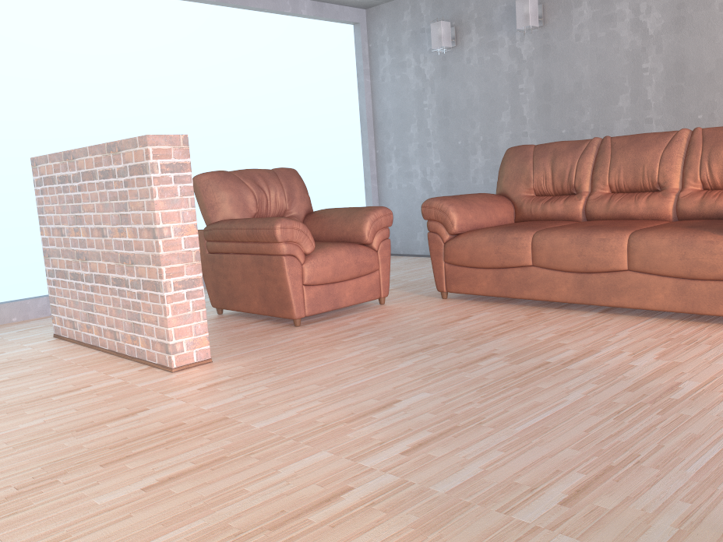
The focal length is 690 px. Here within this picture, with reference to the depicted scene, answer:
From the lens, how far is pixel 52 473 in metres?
2.07

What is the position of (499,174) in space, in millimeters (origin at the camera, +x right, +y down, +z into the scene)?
(978, -686, 4879)

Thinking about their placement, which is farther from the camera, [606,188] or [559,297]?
[606,188]

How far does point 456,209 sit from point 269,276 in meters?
1.24

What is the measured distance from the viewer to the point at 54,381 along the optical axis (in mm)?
3110

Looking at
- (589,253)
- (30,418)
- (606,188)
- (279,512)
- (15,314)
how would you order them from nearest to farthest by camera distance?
(279,512), (30,418), (589,253), (606,188), (15,314)

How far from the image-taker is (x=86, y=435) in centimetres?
238

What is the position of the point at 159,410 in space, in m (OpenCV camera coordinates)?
(-0.76, 0.52, 2.60)

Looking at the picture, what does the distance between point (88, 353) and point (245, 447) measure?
1808 millimetres

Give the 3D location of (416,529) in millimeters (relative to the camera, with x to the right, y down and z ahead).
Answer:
(126, 594, 1581)

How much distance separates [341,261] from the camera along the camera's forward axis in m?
4.07

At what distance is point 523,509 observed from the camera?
164cm

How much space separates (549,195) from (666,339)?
1.73 m

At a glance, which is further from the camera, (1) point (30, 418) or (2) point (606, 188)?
(2) point (606, 188)

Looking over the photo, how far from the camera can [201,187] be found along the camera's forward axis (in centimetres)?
432

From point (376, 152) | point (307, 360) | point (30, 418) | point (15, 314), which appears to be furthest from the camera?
point (376, 152)

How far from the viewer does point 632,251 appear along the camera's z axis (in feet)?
11.4

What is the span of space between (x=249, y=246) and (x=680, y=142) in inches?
101

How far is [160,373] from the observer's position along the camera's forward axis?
10.3ft

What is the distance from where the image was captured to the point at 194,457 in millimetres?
2110

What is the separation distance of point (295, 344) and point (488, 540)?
6.84ft

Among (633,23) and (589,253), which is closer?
(589,253)

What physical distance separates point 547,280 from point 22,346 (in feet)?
9.79
